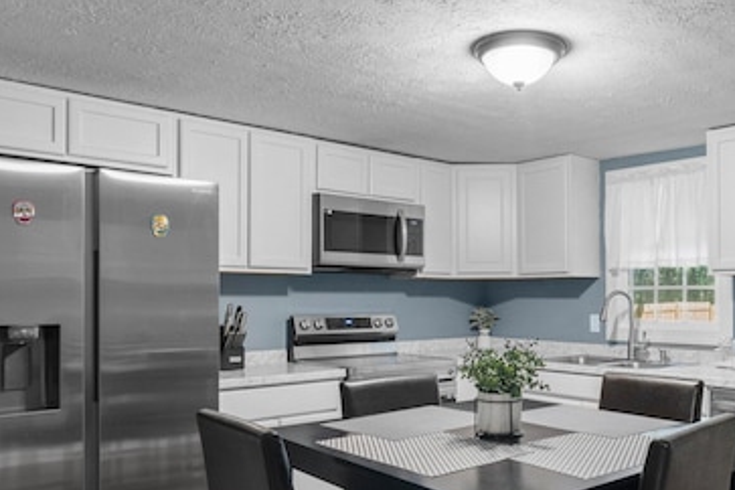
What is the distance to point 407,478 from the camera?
62.0 inches

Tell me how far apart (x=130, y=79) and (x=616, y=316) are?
3.04m

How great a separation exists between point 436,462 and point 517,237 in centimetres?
306

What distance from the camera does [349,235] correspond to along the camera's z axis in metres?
4.14

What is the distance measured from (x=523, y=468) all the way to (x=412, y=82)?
1.83 meters

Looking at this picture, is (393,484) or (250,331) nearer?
(393,484)

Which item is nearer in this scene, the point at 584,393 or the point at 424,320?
the point at 584,393

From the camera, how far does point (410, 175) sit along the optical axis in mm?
4512

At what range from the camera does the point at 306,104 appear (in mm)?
3426

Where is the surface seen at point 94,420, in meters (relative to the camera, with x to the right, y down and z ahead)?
(-1.02, 0.67, 2.87)

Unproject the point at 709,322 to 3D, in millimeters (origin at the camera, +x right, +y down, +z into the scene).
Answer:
(1952, 443, 3901)

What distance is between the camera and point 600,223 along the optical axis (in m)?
4.53

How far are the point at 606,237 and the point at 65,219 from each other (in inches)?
122

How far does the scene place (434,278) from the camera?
15.8ft

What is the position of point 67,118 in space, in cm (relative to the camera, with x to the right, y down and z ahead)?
(-124, -52, 327)

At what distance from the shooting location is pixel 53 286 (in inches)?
110

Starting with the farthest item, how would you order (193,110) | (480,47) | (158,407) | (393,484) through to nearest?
1. (193,110)
2. (158,407)
3. (480,47)
4. (393,484)

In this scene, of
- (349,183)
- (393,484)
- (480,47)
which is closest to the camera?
(393,484)

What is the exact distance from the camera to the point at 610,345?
4.42 m

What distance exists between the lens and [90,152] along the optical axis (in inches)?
131

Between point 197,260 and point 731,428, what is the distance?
85.9 inches

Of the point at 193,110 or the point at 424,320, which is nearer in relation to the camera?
the point at 193,110

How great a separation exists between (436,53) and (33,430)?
198 centimetres
